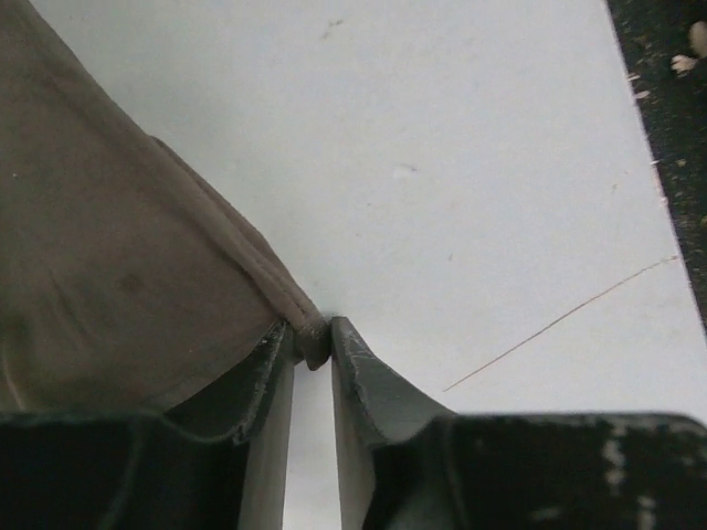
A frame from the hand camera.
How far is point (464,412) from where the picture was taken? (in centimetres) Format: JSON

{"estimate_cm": 16.3}

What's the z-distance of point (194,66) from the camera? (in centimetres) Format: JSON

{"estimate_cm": 11.7}

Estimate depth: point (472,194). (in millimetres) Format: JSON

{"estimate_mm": 124}

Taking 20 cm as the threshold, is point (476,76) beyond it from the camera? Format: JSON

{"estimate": false}

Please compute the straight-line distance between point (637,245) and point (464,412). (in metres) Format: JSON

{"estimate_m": 0.075}

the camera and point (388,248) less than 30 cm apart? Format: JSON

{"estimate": true}

